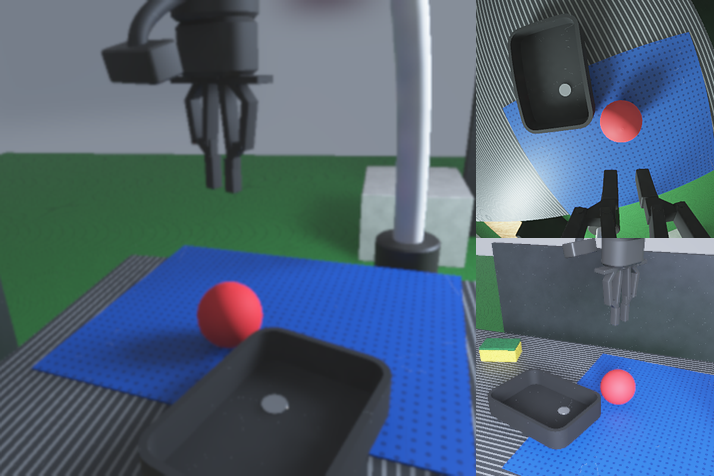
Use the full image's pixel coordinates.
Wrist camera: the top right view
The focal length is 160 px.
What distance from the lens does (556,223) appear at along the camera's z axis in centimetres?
134.1

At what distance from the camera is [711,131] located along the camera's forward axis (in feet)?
0.865

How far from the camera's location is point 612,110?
8.56 inches

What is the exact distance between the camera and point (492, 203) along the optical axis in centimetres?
42.6

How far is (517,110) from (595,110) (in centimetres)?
16.3

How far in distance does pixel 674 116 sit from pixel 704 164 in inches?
6.20

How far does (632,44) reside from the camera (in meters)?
0.236

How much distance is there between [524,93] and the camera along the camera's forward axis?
0.266 meters

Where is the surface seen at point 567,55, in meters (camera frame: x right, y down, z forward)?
(-0.049, -0.108, 0.249)

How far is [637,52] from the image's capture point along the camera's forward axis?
237 mm

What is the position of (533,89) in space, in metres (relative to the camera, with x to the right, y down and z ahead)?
(-0.118, -0.053, 0.275)

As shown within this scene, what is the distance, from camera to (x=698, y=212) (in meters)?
1.337
